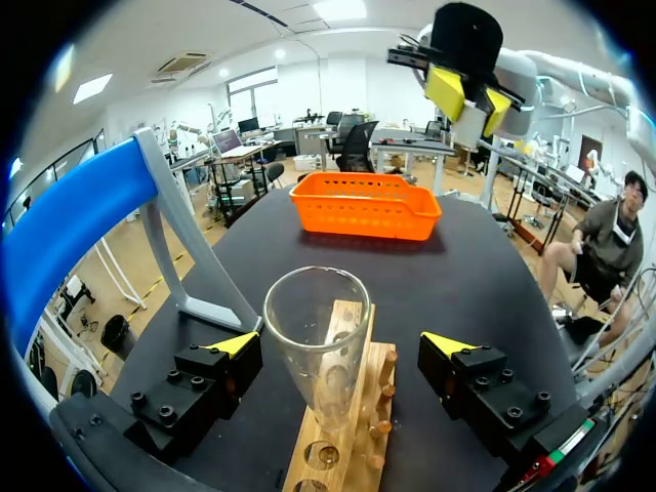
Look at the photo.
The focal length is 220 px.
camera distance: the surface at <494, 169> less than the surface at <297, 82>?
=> yes
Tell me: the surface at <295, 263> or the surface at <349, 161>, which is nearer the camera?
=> the surface at <295, 263>
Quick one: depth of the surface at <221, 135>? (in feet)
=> 5.3 feet
